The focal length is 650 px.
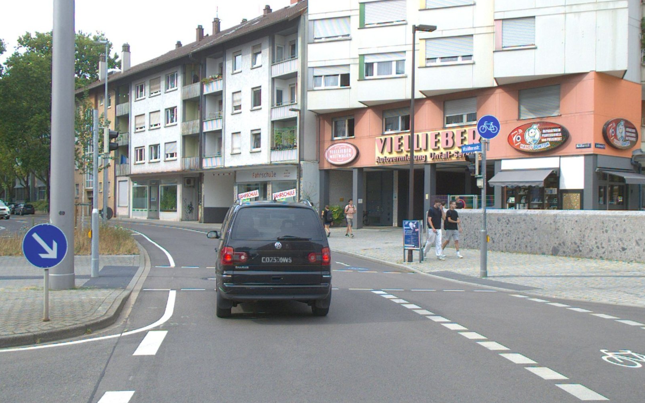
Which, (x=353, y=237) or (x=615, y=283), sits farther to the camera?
(x=353, y=237)

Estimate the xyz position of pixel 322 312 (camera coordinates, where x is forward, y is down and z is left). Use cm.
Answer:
(965, 159, 0)

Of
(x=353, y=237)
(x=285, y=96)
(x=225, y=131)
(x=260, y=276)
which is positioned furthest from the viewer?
(x=225, y=131)

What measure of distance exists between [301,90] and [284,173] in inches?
208

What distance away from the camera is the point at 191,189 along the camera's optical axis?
2095 inches

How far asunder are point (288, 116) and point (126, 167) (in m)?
25.3

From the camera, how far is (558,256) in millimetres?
20587

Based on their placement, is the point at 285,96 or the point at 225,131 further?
the point at 225,131

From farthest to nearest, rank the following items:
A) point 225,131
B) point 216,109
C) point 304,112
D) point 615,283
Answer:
point 216,109
point 225,131
point 304,112
point 615,283

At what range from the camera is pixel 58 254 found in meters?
8.73

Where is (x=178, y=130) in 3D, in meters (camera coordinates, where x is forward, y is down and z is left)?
(53.37, -5.61, 11.93)

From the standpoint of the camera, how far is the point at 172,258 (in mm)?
20259

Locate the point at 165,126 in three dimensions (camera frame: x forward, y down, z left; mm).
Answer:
(55336, -6195, 13517)

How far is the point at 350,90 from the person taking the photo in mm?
38352

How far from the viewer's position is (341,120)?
40.0m

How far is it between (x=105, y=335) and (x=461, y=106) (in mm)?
27306

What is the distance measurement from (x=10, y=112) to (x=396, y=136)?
60742 millimetres

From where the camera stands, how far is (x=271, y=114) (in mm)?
43170

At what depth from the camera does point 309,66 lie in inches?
1546

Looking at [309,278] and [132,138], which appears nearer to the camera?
[309,278]

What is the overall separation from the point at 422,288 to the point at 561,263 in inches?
266

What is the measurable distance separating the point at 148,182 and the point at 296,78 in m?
21.1

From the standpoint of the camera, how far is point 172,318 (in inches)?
390
